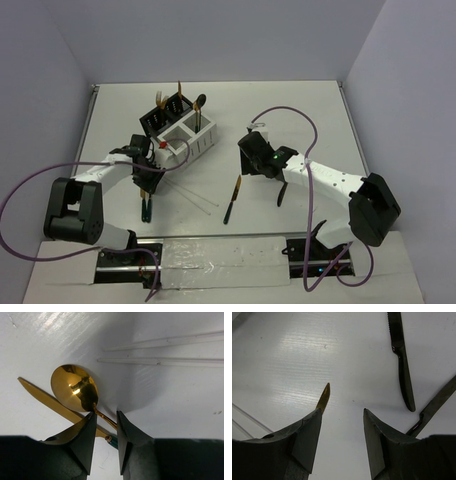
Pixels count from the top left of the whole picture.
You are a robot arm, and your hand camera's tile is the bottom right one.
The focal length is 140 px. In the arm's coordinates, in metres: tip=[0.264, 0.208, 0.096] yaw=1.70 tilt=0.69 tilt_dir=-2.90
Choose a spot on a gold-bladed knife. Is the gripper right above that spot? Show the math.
Gold-bladed knife: at (323, 396)
Where the gripper would land: (349, 396)
Gap right in the image ~ -0.043 m
Gap up in the image ~ 0.000 m
Image right, in the arm's axes = (cos(yaw), sin(yaw)) = (cos(1.70), sin(1.70)) = (-0.129, 0.992)
Image up, in the arm's axes = (-sin(yaw), cos(yaw)) = (-0.992, -0.129)
Move = gap right * image right + gap up * image up = -0.043 * (-0.129, 0.992) + 0.000 * (-0.992, -0.129) = (0.006, -0.043) m
Target = tip + move = (0.264, 0.208) + (0.006, -0.043) = (0.270, 0.165) m
Length of the move = sqrt(0.006**2 + (-0.043)**2) = 0.043 m
Lined up (within 0.02 m)? 0.043 >= 0.02, so no
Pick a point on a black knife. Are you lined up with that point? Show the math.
Black knife: at (402, 364)
Where the gripper would land: (349, 396)
Gap right in the image ~ 0.085 m
Gap up in the image ~ 0.054 m
Image right, in the arm's axes = (cos(yaw), sin(yaw)) = (cos(1.70), sin(1.70)) = (-0.129, 0.992)
Image up, in the arm's axes = (-sin(yaw), cos(yaw)) = (-0.992, -0.129)
Move = gap right * image right + gap up * image up = 0.085 * (-0.129, 0.992) + 0.054 * (-0.992, -0.129) = (-0.065, 0.077) m
Target = tip + move = (0.264, 0.208) + (-0.065, 0.077) = (0.199, 0.285) m
Length of the move = sqrt((-0.065)**2 + 0.077**2) = 0.101 m
Lined up (within 0.02 m)? 0.101 >= 0.02, so no
